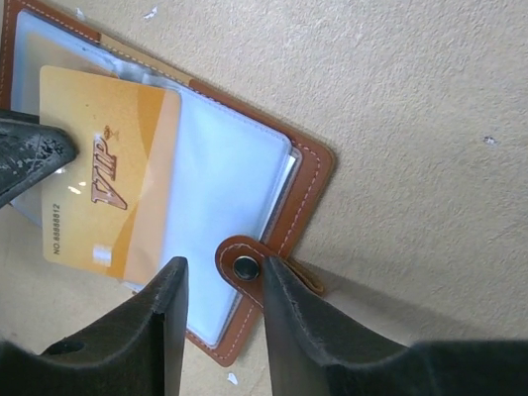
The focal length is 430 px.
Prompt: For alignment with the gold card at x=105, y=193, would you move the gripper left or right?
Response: left

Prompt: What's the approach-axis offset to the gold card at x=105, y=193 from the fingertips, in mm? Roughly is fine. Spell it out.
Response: thirty-six millimetres

